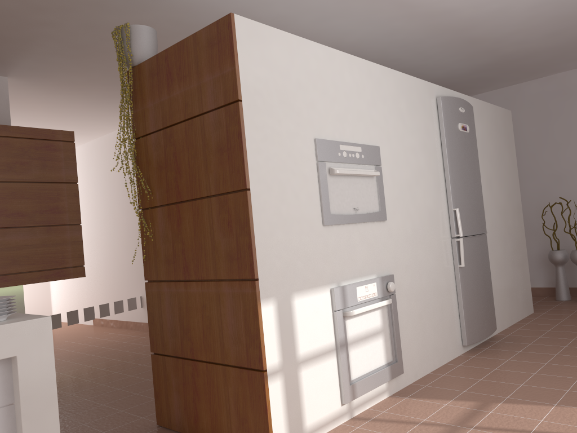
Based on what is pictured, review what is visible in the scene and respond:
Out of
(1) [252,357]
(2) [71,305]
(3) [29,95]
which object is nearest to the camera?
(1) [252,357]

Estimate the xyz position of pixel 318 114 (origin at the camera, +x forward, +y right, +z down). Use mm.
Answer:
(2647, 160, -542)

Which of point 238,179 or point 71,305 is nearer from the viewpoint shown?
point 238,179

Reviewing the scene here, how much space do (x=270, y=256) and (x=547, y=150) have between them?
15.3 ft

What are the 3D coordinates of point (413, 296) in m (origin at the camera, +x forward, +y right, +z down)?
(3.20, 0.80, 0.51)

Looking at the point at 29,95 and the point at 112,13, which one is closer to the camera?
the point at 112,13

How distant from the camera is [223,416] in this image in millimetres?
2378

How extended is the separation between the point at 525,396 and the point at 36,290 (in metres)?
7.71

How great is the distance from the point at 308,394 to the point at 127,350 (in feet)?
10.2

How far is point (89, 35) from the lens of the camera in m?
3.49

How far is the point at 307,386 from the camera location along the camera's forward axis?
2.38m

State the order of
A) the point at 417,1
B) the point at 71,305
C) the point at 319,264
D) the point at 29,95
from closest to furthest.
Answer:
the point at 319,264 < the point at 417,1 < the point at 29,95 < the point at 71,305

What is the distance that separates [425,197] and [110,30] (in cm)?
245

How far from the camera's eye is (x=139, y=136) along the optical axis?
2784mm

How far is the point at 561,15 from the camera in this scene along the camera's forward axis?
3934 millimetres

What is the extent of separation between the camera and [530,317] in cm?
467

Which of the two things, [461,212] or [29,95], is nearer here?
[461,212]

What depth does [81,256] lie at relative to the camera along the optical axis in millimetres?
4064

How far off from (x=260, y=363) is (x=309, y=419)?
1.38ft

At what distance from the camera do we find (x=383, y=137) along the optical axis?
10.2ft

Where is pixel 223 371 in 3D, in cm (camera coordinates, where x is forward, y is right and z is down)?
(237, -31, 73)

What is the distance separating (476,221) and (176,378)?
8.37 ft

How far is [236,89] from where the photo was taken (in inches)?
87.9
